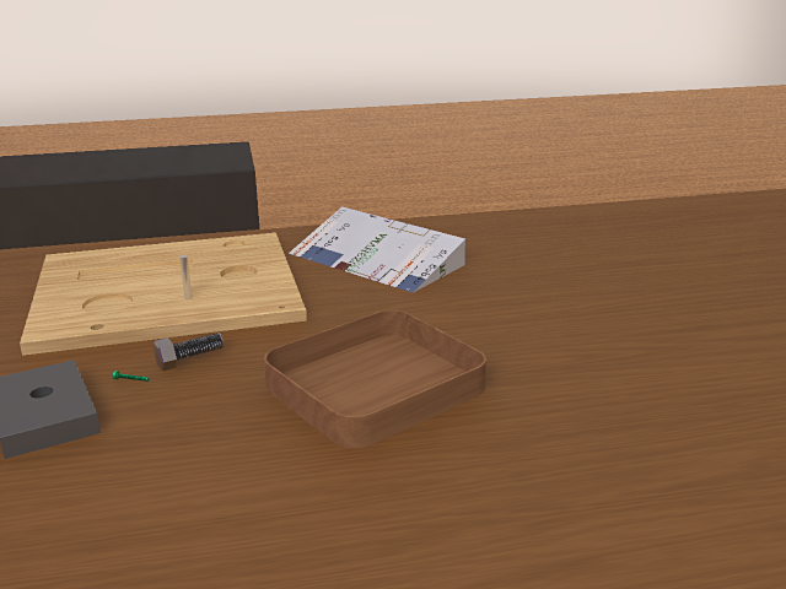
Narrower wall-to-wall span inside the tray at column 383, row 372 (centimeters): 10.3
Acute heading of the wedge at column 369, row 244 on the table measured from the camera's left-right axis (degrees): 39
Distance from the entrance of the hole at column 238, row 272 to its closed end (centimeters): 0.5
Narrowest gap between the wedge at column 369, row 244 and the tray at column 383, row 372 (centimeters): 7.9
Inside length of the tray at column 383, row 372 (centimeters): 11.5
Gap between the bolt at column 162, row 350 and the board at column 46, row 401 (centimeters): 5.1
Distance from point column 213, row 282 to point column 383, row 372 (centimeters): 19.5
